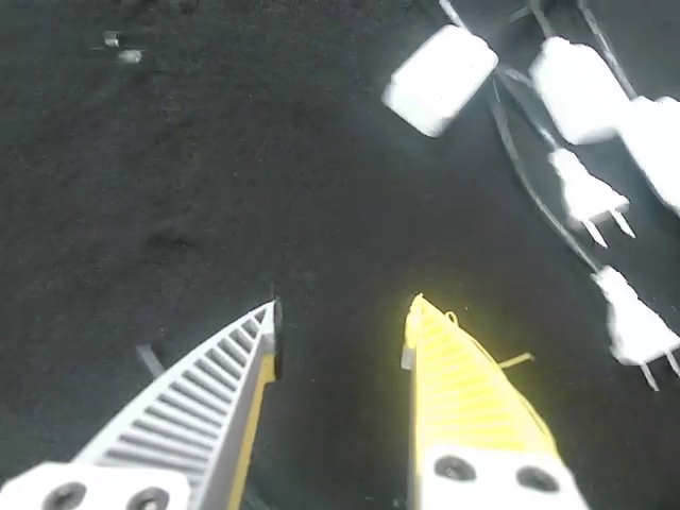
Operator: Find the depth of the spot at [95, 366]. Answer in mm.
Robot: 160
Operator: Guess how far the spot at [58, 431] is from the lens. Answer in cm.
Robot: 15.2
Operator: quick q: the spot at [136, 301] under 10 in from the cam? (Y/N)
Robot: Y
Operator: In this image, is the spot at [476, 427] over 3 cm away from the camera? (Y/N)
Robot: Y
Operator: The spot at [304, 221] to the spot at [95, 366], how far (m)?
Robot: 0.090
